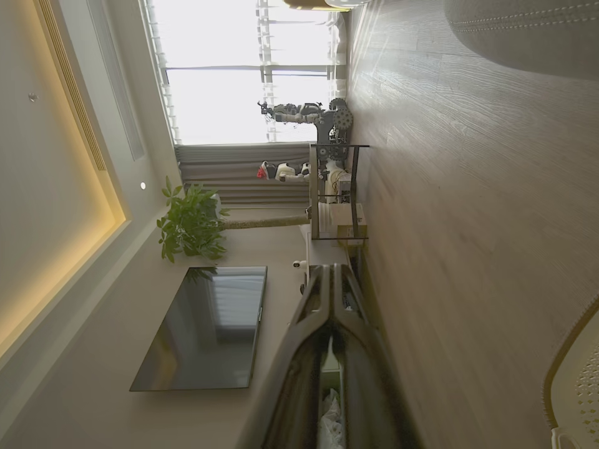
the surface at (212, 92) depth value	3.779 m
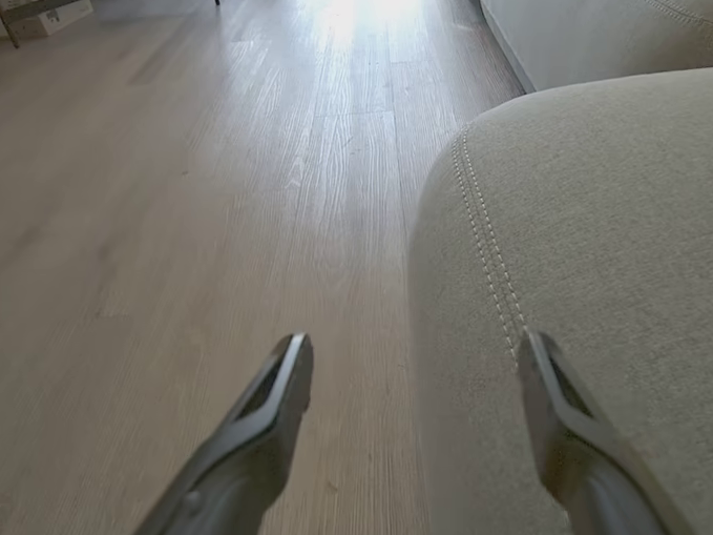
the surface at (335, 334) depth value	0.649 m
